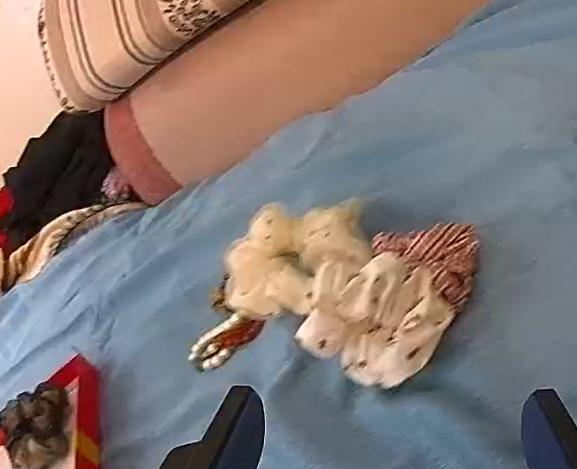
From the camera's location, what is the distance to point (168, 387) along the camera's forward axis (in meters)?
0.45

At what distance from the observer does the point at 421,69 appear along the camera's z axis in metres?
0.59

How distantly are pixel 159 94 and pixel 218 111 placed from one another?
10.2 cm

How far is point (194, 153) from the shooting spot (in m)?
0.78

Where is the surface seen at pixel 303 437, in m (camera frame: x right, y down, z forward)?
(0.006, 0.126, 0.312)

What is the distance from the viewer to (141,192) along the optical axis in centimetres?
85.8

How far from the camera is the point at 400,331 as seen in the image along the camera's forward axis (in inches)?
10.88

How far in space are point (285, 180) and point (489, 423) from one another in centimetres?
38.4

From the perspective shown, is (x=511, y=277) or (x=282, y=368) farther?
(x=282, y=368)

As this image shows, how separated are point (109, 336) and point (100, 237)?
10.74 inches

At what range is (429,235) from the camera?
0.34 metres

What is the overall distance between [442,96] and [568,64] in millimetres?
138

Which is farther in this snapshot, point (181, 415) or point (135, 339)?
point (135, 339)

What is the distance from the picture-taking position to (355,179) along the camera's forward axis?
0.50 metres

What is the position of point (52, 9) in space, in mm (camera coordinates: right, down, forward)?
(-409, -372, 764)

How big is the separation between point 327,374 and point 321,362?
0.043 feet

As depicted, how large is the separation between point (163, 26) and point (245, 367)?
48.7 centimetres

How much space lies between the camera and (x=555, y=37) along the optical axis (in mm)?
460

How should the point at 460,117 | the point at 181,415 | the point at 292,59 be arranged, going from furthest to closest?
the point at 292,59
the point at 460,117
the point at 181,415

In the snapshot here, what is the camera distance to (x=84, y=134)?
94.1 centimetres

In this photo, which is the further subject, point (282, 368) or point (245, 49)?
point (245, 49)

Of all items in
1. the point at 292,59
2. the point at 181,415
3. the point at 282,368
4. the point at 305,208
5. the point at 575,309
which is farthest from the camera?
the point at 292,59

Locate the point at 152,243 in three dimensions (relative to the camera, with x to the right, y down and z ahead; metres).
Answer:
(-0.183, 0.010, 0.690)
